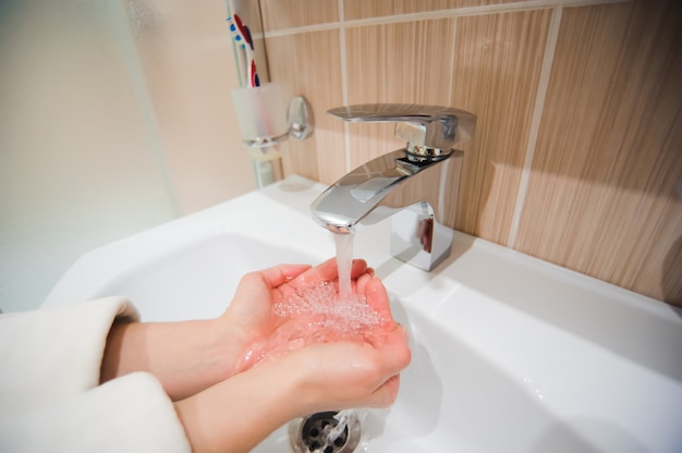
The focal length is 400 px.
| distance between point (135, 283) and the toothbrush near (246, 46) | 30cm |
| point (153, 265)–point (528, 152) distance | 39cm |
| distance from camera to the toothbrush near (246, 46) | 48cm |
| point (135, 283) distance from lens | 42cm |
